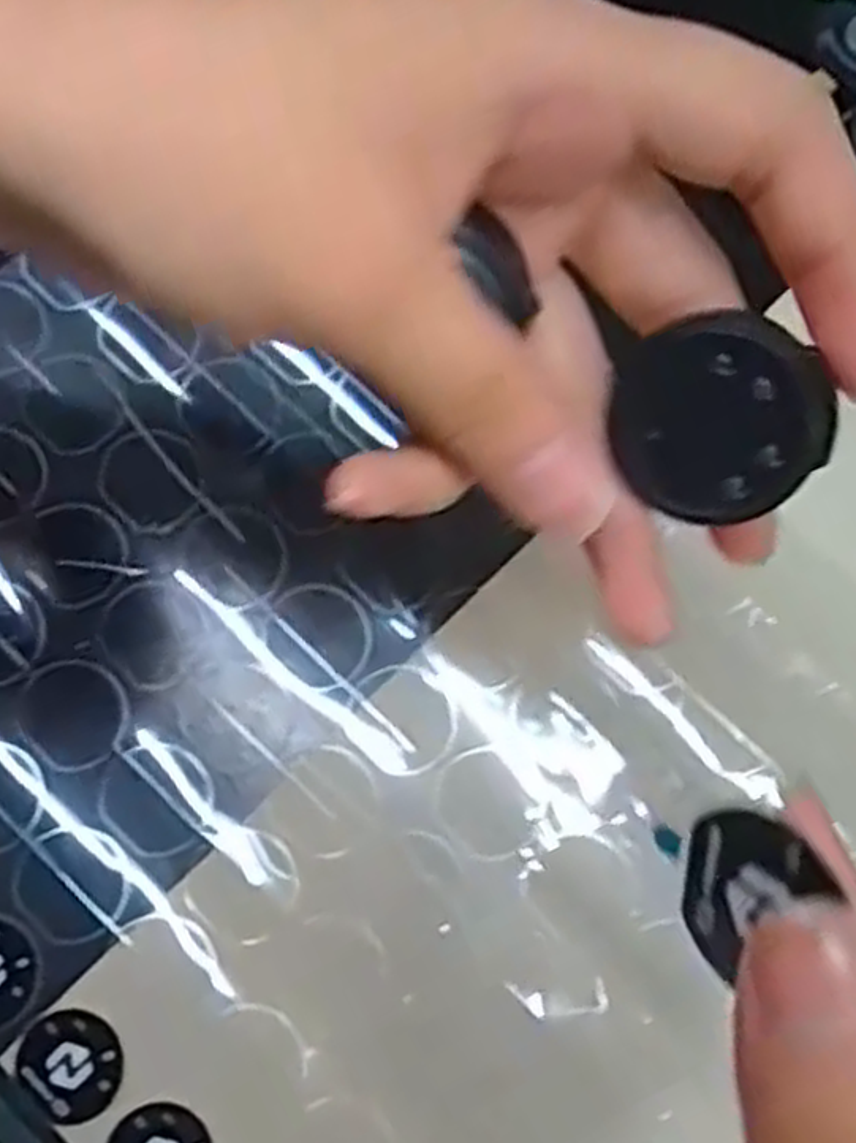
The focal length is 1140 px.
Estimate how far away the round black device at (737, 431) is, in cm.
16.4
